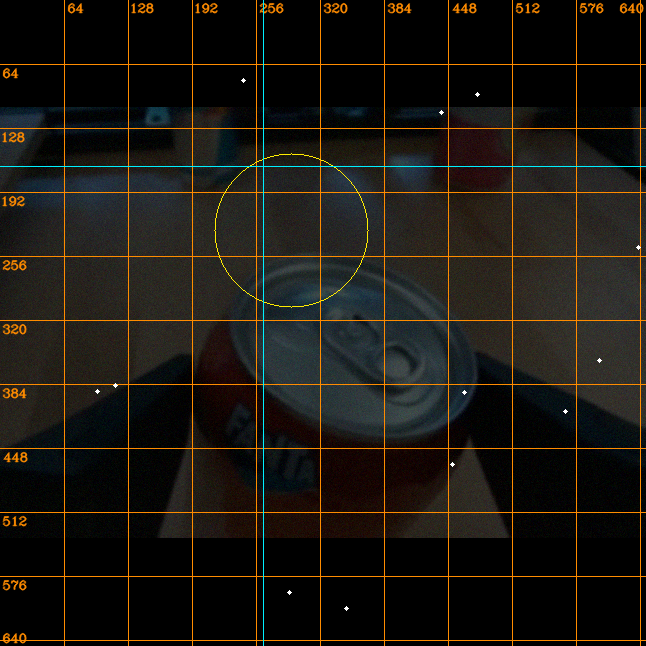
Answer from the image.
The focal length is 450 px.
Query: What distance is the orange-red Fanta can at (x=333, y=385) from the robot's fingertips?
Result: ~0.027 metres
